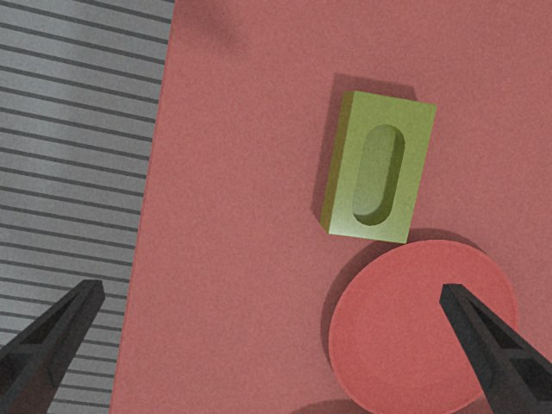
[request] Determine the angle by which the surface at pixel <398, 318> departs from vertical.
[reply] 90°
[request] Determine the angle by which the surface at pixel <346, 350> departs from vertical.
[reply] 67°
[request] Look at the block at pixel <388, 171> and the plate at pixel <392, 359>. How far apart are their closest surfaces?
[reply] 0.6 centimeters
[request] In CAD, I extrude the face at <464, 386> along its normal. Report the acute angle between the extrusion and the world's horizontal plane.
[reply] 65°
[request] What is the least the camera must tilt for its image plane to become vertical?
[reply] 76°
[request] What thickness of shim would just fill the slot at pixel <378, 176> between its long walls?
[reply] 2.6 centimeters
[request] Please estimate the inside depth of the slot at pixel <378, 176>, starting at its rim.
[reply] 1.1 centimeters
